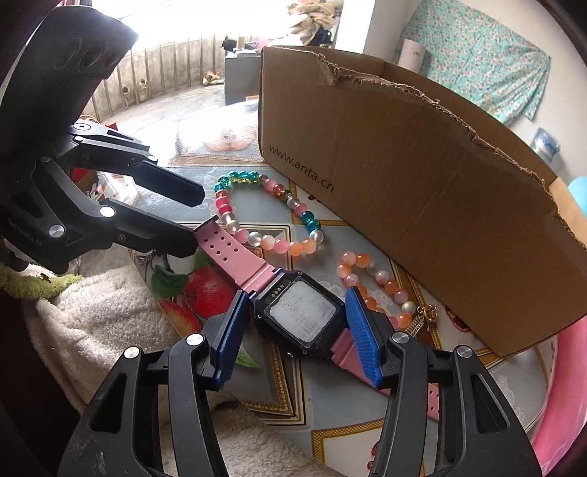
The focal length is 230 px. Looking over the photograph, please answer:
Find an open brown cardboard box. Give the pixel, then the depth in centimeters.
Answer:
[422, 184], 10.9 centimeters

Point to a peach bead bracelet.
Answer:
[391, 284]

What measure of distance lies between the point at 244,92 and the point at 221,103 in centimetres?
27.7

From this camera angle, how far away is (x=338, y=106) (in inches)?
4.67

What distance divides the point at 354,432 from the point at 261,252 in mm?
129

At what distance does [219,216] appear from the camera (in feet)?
0.538

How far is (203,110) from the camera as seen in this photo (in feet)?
4.385

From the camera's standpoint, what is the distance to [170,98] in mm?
1555

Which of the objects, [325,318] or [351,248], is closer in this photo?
[325,318]

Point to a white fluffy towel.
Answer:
(103,308)

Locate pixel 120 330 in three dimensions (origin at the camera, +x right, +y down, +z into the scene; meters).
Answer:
(-0.133, 0.065, 0.117)

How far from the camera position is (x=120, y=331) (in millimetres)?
116

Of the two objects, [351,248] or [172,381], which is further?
[351,248]

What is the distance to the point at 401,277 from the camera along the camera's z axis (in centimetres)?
15.2

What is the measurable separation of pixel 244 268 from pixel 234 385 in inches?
2.71

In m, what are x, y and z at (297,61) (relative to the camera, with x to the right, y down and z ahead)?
(-0.002, -0.120, 0.115)

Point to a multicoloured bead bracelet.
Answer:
(273, 242)

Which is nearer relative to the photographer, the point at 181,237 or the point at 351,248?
the point at 181,237

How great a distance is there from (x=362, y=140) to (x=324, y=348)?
11.9 cm

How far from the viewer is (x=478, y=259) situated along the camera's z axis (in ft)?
0.335

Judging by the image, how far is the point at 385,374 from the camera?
60mm
